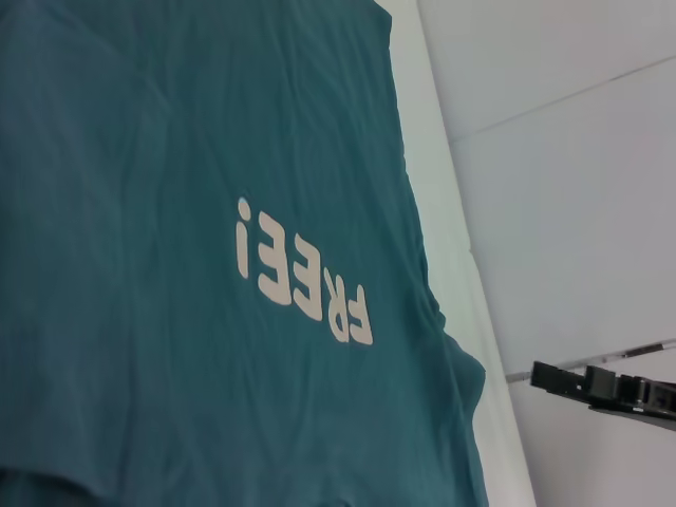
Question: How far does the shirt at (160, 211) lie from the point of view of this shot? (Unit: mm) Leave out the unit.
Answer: 288

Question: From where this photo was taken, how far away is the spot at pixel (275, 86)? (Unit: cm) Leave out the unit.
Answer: 45.3

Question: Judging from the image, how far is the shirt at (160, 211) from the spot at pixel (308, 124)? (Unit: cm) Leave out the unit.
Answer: 22.3

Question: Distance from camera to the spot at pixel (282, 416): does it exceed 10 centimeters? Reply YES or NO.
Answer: YES

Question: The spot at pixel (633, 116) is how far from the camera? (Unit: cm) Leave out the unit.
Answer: 88.4

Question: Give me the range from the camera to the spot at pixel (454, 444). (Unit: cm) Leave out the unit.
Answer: 54.0

